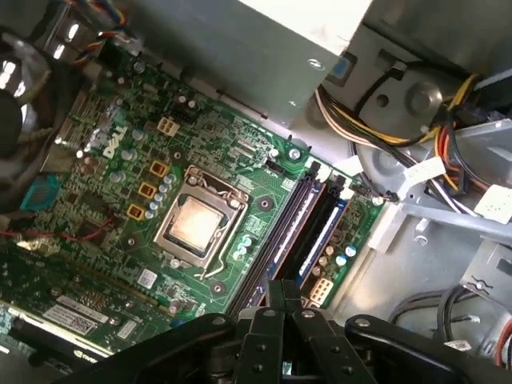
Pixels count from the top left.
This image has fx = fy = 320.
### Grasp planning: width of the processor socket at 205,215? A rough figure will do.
About 5 cm

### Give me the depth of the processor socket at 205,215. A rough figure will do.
About 24 cm

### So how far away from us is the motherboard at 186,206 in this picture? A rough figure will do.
About 24 cm

